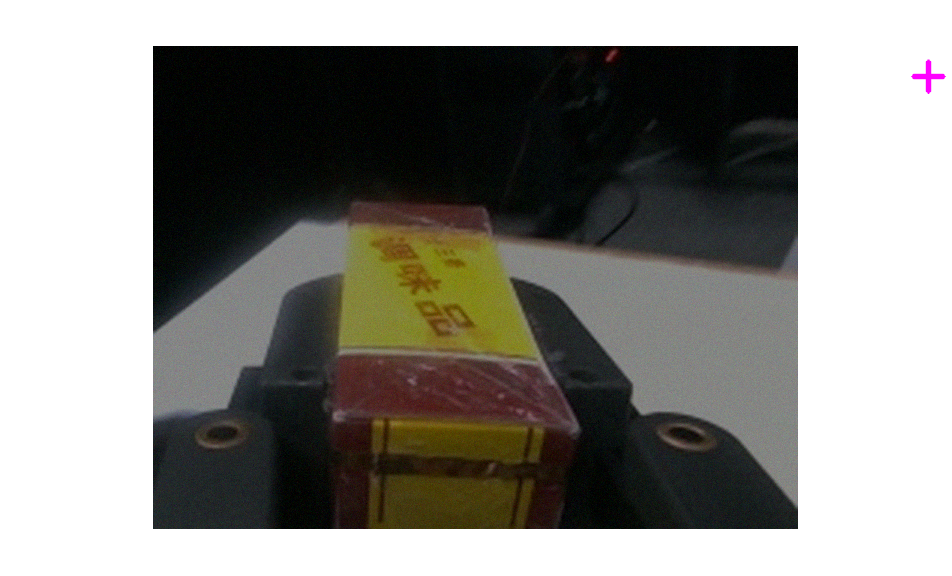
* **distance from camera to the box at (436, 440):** 0.07 m
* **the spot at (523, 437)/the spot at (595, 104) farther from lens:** The spot at (595, 104)
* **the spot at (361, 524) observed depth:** 0.07 m
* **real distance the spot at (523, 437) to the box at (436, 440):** 0.01 m
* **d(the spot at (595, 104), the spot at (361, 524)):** 2.01 m
